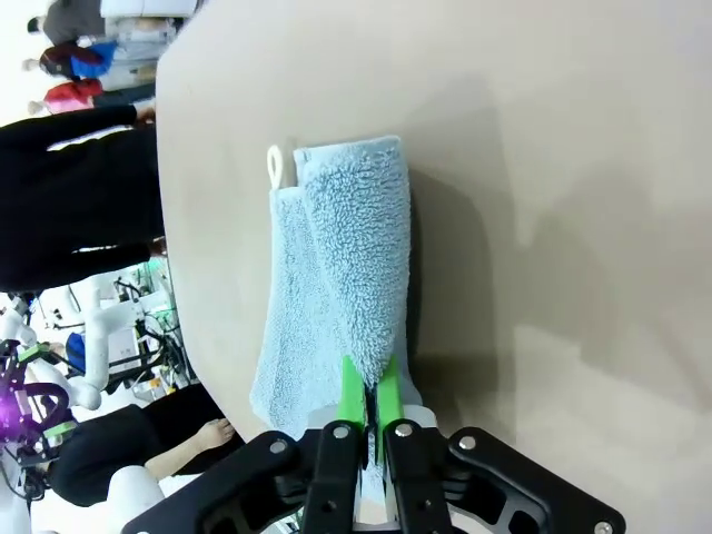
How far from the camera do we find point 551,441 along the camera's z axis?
0.502 feet

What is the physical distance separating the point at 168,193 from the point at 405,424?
0.640m

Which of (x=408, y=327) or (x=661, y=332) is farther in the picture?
(x=408, y=327)

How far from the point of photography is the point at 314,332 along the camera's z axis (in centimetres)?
20.5

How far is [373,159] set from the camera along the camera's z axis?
0.136 m

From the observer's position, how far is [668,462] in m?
0.108

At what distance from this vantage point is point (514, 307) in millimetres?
158

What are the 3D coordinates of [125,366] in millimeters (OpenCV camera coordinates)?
(-1489, 604, 2242)

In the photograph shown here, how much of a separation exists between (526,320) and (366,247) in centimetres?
7.4

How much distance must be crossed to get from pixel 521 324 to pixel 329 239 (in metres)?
0.086

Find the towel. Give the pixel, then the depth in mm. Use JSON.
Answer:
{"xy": [357, 256], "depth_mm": 137}

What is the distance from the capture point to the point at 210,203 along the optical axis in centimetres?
44.0

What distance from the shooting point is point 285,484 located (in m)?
0.092

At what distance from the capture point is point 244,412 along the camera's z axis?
1.702ft

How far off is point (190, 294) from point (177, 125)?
0.270 m

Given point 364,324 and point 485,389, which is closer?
point 364,324

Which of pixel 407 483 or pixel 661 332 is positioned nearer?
pixel 407 483

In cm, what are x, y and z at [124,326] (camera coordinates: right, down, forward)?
(-102.2, 23.8, 155.3)
